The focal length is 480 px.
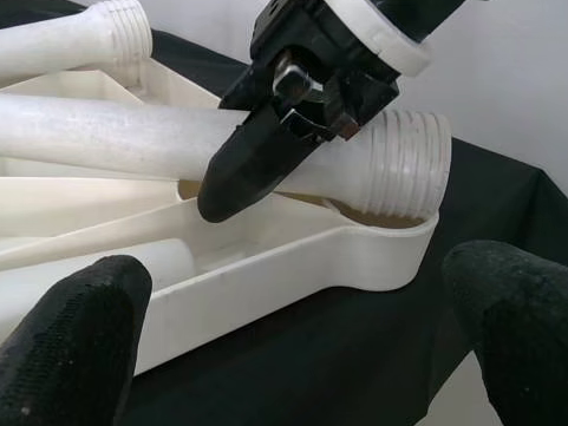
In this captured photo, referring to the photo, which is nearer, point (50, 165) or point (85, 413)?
point (85, 413)

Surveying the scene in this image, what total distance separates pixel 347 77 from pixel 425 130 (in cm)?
6.6

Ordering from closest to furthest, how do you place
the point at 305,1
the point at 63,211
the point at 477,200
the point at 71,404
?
the point at 71,404 < the point at 305,1 < the point at 63,211 < the point at 477,200

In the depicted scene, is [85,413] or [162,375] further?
[162,375]

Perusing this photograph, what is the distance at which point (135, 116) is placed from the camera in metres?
0.219

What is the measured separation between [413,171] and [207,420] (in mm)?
139

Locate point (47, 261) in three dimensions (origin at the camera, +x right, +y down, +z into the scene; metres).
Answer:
(-0.094, 0.019, 0.189)

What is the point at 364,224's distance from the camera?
0.243 metres

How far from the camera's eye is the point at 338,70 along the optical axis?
0.175 metres

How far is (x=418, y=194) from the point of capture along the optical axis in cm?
22.8

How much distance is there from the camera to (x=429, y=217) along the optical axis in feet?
0.782

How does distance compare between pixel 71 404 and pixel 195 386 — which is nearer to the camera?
pixel 71 404

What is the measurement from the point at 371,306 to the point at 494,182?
182 millimetres

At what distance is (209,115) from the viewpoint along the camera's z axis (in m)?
0.222

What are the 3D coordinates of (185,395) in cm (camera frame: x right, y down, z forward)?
(-3.9, 7.2, 18.7)

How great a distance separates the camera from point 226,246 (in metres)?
0.254

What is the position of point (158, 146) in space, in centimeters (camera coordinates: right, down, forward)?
(-5.7, -3.0, 21.6)

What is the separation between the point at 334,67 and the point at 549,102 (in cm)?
26.3

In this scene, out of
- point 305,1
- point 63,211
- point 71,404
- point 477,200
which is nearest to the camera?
point 71,404

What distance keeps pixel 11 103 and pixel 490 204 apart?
30.1cm

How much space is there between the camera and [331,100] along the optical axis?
17.3cm

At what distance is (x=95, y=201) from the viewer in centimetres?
23.4

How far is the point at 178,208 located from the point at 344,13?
113mm
